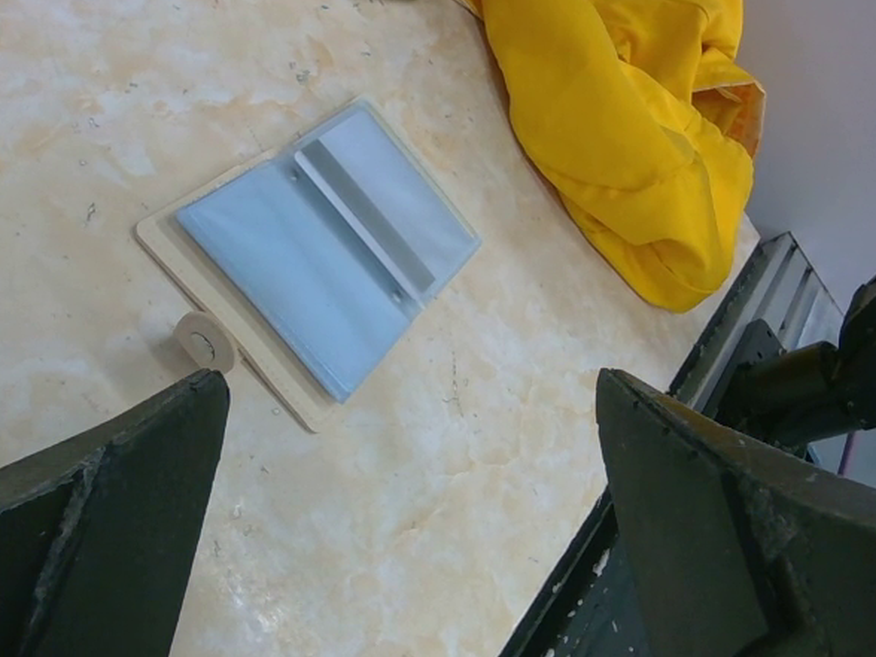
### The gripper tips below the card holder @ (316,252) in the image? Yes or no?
Yes.

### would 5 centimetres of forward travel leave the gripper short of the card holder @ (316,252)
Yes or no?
Yes

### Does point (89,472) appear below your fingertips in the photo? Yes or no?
Yes.

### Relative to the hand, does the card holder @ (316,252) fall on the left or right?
Pretty sure it's left.

